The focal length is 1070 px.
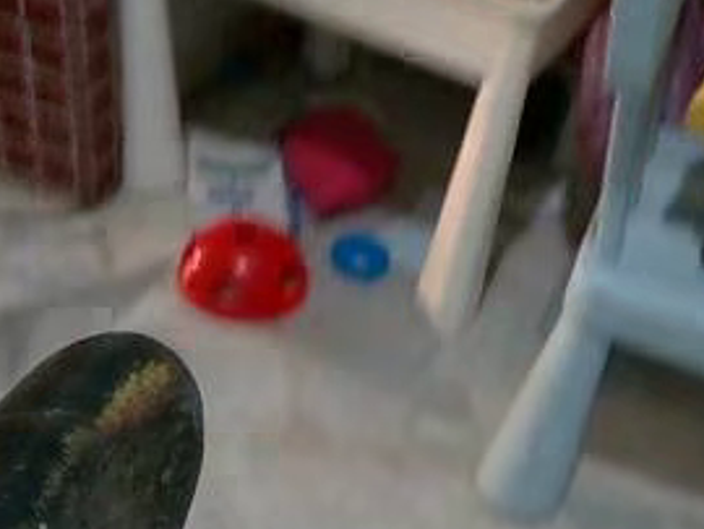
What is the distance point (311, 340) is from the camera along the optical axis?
1151mm

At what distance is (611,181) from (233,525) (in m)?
0.458

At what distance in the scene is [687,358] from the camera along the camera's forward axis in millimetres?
860

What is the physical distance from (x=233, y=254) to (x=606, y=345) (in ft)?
1.457

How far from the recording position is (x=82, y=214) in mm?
1261

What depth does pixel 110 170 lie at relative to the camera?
127.3 cm

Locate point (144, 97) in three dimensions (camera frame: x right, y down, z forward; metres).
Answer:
(-0.231, -0.187, 1.232)

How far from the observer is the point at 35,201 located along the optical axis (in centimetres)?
126.5

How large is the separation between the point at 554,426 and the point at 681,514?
0.671 feet

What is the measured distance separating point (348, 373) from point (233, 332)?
132mm

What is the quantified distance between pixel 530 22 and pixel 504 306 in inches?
15.15

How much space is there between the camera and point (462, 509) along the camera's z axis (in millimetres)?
1009

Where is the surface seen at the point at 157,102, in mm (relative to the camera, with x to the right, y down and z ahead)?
(-217, -182, 1238)

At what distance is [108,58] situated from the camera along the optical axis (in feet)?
3.904

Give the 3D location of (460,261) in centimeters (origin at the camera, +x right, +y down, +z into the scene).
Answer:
(11.6, -0.2, 112.1)

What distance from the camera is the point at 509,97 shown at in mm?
997

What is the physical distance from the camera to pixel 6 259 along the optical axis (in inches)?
46.89
